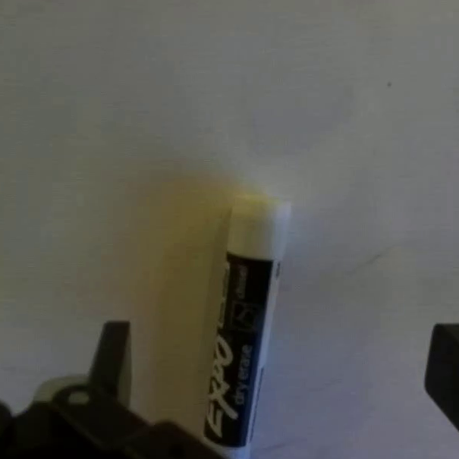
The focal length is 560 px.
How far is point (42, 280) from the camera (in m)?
0.19
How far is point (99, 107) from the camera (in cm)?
17.8
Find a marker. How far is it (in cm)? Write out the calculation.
Pixel: (259, 212)
Edges: (217, 325), (268, 334)
Size in pixels = sqrt((268 - 217)^2 + (334 - 325)^2) = 52 px
Real size ≈ 1.7 cm
Depth = focal length * real size / size in pixels = 560 * 1.7 / 52 = 18.3 cm
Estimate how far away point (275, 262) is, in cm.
17.7
